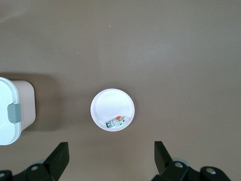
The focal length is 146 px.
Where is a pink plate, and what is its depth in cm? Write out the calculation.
Pixel: (112, 105)
Edge pixels: (90, 110), (134, 110)
Apparent size = 134 - 90 = 44 px
Real size ~ 18.5 cm
Depth = focal length * real size / apparent size = 146 * 18.5 / 44 = 61.4 cm
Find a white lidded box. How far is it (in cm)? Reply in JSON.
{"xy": [11, 113], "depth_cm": 47.8}
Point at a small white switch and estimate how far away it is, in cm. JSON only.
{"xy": [116, 121], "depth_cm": 59.9}
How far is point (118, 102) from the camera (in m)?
0.612
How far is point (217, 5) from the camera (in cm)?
55.1
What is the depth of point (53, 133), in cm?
65.4
